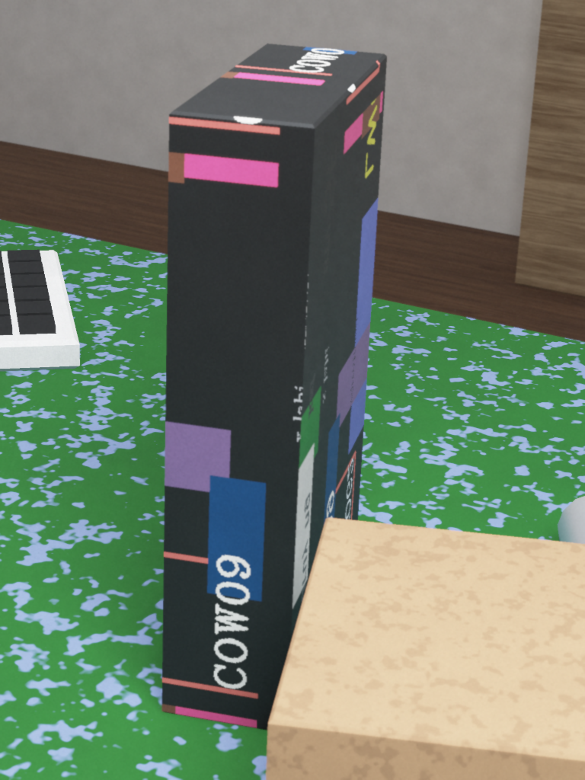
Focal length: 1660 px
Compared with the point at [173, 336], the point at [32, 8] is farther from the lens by 326 centimeters.
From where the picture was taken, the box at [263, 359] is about 44 centimeters away.
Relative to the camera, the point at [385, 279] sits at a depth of 305 centimeters.
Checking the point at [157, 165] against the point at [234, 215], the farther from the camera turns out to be the point at [157, 165].
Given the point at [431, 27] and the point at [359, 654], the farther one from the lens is the point at [431, 27].
